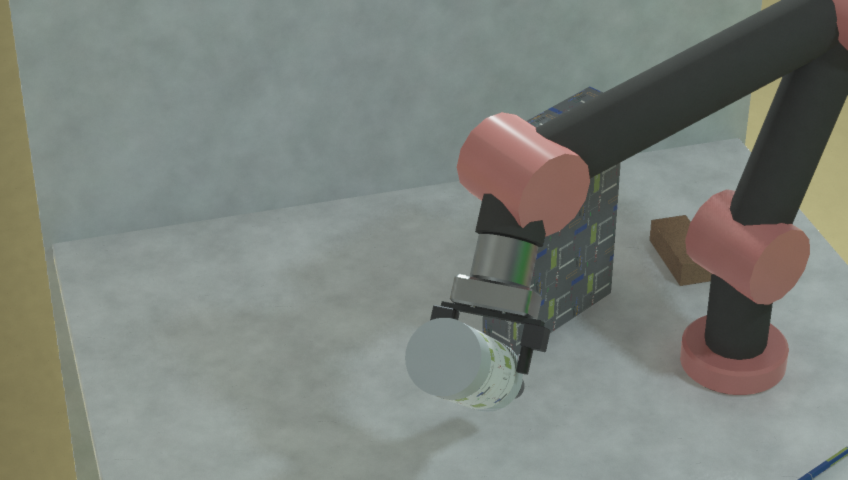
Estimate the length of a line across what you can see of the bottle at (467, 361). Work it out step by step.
Actual size ≈ 7.3 cm
Endpoints: (449, 400), (482, 333)
Apparent size = √((482 - 449)² + (400 - 333)²) = 75 px
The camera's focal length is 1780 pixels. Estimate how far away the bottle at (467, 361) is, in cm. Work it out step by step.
Depth = focal length × actual size / apparent size = 1780 × 7.3 / 75 = 173.3 cm
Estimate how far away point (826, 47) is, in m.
1.92
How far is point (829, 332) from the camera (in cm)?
219.8
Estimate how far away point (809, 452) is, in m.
2.01
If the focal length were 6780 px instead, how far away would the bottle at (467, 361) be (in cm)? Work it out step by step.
Depth = focal length × actual size / apparent size = 6780 × 7.3 / 75 = 659.9 cm
